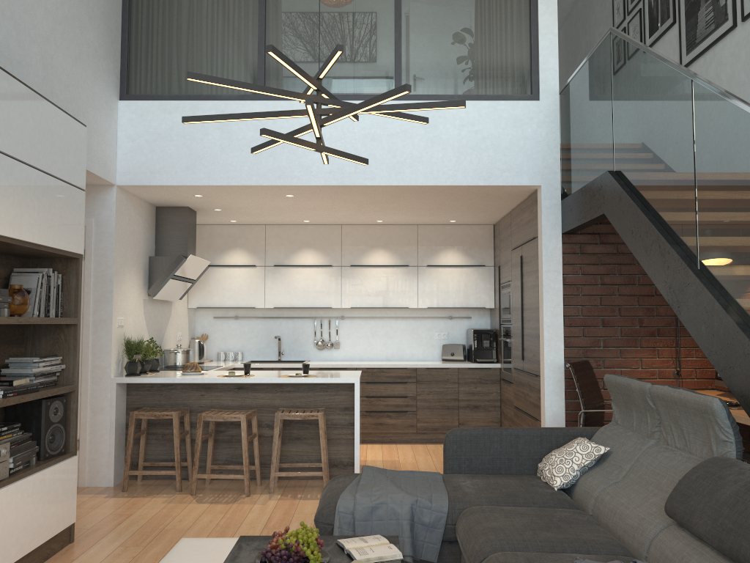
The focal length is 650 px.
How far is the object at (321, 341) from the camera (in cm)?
754.8
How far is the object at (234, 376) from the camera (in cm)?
536.8
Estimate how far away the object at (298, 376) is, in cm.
533.8
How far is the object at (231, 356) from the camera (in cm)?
749.9
